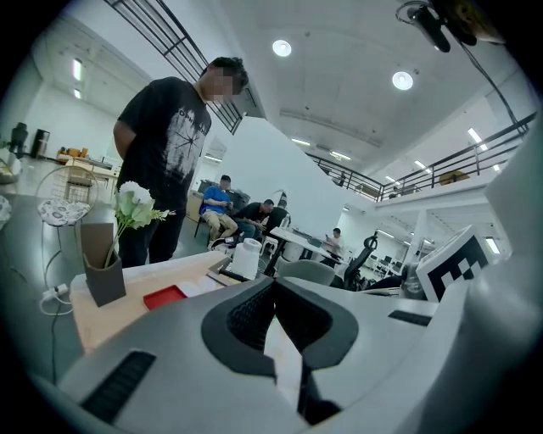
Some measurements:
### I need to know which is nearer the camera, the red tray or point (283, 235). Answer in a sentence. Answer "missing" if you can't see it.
The red tray is closer.

